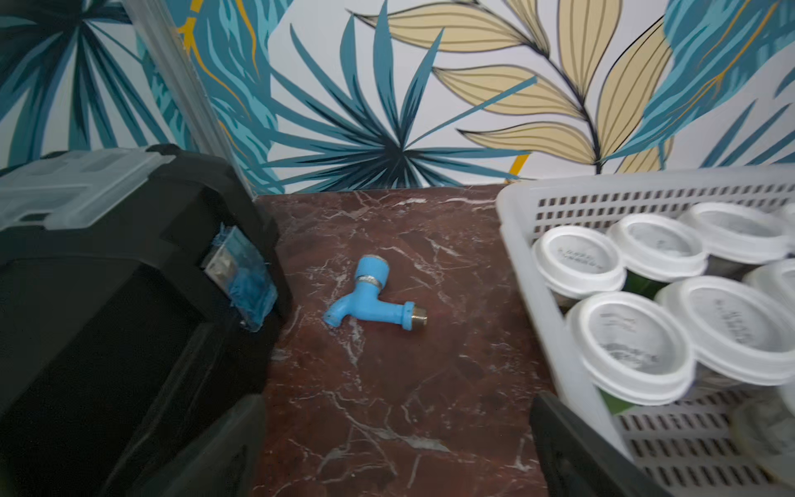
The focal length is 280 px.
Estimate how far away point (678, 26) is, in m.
0.372
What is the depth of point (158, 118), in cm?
39.0
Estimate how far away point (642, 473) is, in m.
0.062
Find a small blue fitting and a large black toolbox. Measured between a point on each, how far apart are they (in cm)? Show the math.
Small blue fitting: at (369, 296), depth ≈ 30.1 cm
Large black toolbox: at (108, 301), depth ≈ 13.0 cm
Offset across the image ≈ 11.0 cm
Depth offset = 30.1 − 13.0 = 17.1 cm
Distance = √(offset across the image² + depth offset²) = √(11.0² + 17.1²) = 20.3 cm
